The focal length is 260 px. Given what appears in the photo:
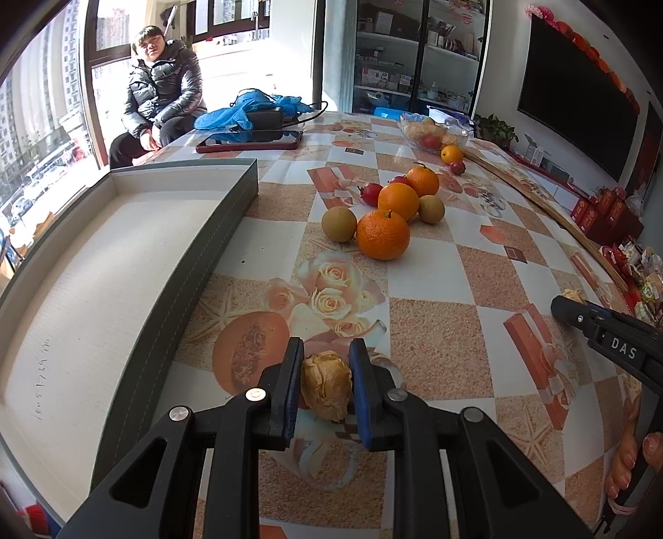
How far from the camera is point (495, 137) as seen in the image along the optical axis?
1.49 meters

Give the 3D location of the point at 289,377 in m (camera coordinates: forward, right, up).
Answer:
(0.086, -0.013, -0.034)

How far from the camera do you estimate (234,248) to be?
0.579 ft

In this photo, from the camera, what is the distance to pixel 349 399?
102 mm

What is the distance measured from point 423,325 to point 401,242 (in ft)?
0.18

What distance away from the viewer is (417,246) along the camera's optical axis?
7.46 inches

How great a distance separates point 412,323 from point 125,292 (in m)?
0.19

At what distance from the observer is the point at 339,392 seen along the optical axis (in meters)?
0.10

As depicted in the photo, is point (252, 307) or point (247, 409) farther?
point (252, 307)

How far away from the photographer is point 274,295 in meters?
0.15

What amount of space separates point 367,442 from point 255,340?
84 millimetres

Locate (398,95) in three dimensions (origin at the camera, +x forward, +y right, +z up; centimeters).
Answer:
(140.3, 52.1, 133.3)

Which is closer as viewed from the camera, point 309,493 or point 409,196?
point 309,493

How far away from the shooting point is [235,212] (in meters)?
0.18

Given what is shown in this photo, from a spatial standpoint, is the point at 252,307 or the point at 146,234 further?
the point at 146,234

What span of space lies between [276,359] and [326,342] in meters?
0.03

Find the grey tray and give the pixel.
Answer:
[104,270]

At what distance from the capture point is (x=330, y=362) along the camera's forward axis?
0.337 feet
